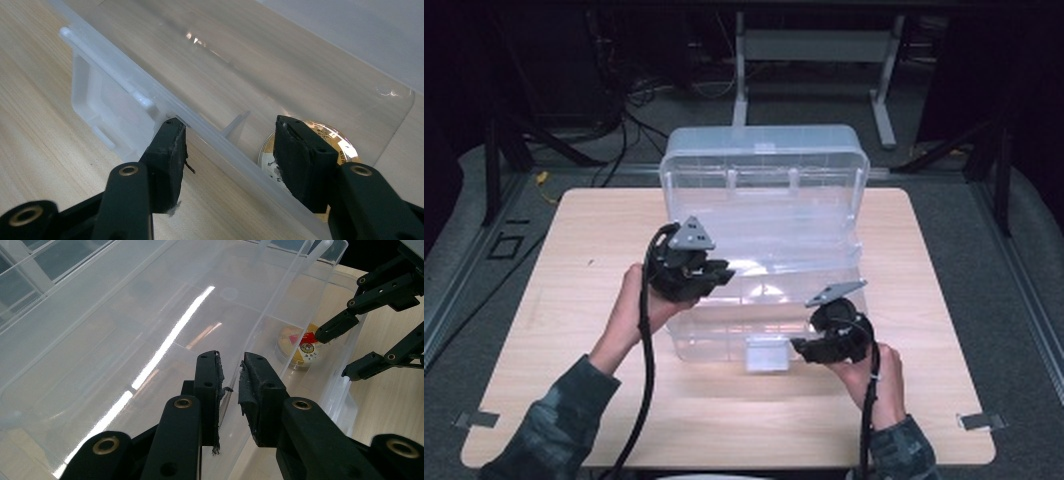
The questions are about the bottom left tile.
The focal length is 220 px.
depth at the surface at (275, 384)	8.0 centimetres
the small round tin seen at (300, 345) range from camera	29.3 centimetres
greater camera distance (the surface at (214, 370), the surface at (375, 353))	the surface at (375, 353)
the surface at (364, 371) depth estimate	19.5 centimetres
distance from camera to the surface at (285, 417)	7.1 centimetres
